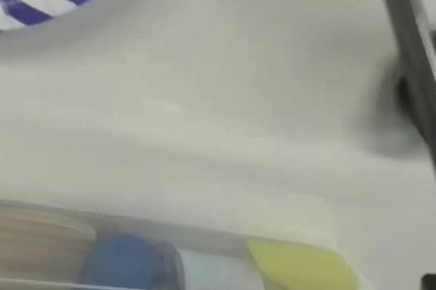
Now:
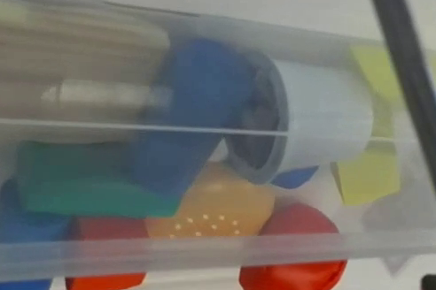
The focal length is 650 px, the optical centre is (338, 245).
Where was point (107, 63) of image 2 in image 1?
[45, 251]
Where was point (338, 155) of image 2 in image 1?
out of view
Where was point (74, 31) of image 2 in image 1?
[20, 225]
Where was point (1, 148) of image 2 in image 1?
out of view
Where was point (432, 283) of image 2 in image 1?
on the gripper
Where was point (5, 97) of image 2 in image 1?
out of view
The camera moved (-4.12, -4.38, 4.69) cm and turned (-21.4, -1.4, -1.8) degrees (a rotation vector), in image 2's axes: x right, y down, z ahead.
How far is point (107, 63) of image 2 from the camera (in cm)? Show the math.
Match in image 1: (45, 251)
Lens distortion: small
With the camera's turn undone = (45, 251) rotated by (21.4, 1.4, 1.8) degrees = (48, -11)
Disparity in y = -11 - 63 = -74 px
Pixels from centre = -11 - 245 = -256 px
Depth = (focal length * move down - pixels from centre * move ahead) / disparity = (650 * (-4.38) - (-256) * 4.69) / (-74) = (-2847 - (-1200.64)) / (-74) = -1646.36 / (-74) = 22.2 cm
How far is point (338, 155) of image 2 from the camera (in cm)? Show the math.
Match in image 1: out of view, so can't triangulate
Depth: about 25.9 cm
